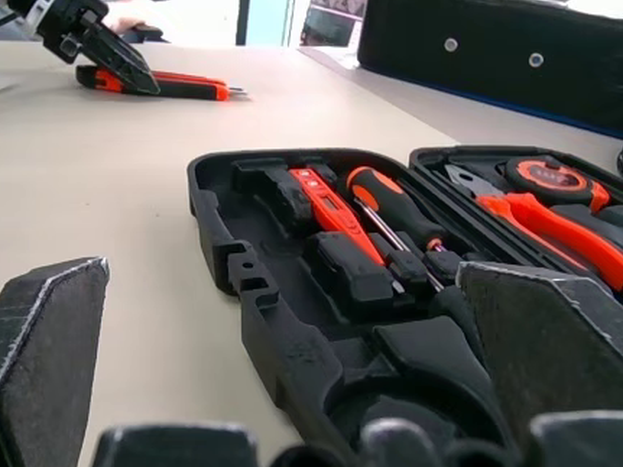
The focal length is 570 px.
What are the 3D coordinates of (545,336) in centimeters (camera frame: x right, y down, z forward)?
(3.1, 1.4, 8.0)

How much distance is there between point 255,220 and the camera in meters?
0.313

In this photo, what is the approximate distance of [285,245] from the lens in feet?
0.971

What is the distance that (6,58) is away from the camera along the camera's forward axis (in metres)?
0.537

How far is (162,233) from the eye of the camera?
1.000ft

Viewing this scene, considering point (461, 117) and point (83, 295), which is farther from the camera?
point (461, 117)

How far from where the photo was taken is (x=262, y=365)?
0.698ft

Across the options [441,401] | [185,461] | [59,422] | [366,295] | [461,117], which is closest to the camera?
[185,461]

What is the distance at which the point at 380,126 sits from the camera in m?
0.528

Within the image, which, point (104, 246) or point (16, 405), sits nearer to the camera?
point (16, 405)

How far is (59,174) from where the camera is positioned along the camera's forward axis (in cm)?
34.5

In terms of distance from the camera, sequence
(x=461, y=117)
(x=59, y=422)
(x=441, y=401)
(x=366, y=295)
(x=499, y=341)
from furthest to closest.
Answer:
(x=461, y=117) → (x=366, y=295) → (x=441, y=401) → (x=499, y=341) → (x=59, y=422)

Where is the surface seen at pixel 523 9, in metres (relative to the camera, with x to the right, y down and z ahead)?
(0.195, -0.208, 0.562)

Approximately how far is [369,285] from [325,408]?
0.253 feet

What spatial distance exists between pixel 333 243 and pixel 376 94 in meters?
0.389

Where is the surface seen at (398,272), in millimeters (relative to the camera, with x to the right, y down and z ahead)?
(38, 18, 262)

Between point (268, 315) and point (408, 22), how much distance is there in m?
0.490

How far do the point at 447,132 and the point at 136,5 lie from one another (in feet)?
2.769

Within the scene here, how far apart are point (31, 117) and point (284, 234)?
0.791 ft

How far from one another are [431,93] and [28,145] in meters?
0.413

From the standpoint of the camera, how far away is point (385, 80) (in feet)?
2.143

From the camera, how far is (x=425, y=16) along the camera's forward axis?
61.0 cm

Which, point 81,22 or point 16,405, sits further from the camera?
point 81,22
